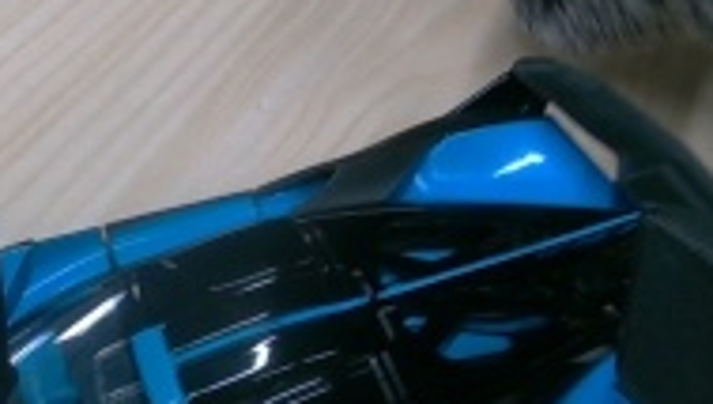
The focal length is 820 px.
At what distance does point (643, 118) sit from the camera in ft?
0.38

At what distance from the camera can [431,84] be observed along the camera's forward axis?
0.18 meters

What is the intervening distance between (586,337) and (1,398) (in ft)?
0.22

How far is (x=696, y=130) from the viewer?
0.19 m

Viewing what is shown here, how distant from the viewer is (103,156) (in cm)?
15.7

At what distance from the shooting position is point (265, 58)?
18.1cm

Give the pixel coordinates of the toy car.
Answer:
(284, 390)

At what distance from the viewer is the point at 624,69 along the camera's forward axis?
19.5 centimetres

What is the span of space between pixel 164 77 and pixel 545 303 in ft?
0.34

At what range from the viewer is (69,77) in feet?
0.55

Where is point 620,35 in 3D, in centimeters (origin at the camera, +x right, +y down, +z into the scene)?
(5.1, -3.3, 17.1)

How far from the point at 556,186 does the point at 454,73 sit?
0.264ft

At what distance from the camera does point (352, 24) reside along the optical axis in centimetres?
19.2

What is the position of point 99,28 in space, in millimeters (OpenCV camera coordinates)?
(-59, -40, 179)
